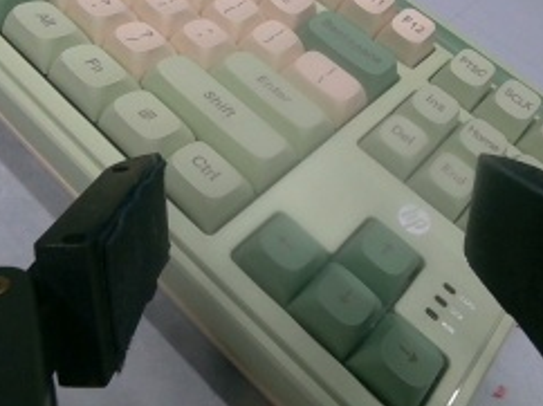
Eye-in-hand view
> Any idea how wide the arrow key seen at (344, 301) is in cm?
1.8 centimetres
